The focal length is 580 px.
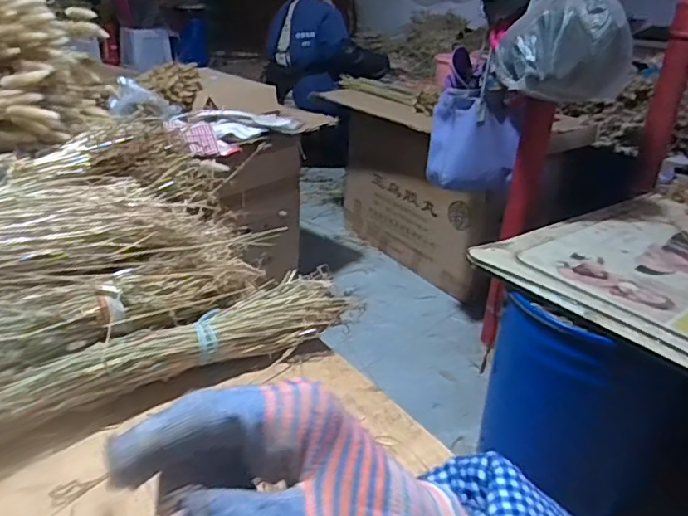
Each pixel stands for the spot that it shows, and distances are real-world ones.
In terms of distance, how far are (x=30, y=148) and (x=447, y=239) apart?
145.0cm

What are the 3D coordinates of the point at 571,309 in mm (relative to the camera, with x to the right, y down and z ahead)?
(415, 93, 1063)

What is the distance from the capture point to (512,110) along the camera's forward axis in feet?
5.240

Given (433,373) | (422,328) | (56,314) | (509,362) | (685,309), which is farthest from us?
(422,328)

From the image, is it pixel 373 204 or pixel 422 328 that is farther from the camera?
pixel 373 204

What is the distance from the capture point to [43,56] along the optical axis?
0.913m

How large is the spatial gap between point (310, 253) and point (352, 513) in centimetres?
221.2

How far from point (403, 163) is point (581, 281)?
1.073 m

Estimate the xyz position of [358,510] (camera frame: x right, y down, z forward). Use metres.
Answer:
(0.005, 0.096, 0.225)

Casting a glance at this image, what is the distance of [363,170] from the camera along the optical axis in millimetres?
2345

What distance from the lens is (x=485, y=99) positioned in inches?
61.39

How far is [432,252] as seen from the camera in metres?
2.109

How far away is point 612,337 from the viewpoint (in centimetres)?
100.4

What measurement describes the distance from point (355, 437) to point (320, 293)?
579 millimetres

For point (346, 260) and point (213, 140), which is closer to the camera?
point (213, 140)

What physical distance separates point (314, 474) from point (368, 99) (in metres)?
2.128

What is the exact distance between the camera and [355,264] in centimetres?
229.3

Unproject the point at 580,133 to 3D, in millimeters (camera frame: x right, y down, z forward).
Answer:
(810, -425, 1975)

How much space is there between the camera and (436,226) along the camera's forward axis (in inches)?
81.43

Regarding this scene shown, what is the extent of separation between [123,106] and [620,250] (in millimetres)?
1383

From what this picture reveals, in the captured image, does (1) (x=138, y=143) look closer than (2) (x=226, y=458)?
No

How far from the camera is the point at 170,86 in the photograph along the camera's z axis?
168.1 cm

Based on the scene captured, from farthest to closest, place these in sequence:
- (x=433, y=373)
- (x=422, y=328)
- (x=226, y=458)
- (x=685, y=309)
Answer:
(x=422, y=328) → (x=433, y=373) → (x=685, y=309) → (x=226, y=458)
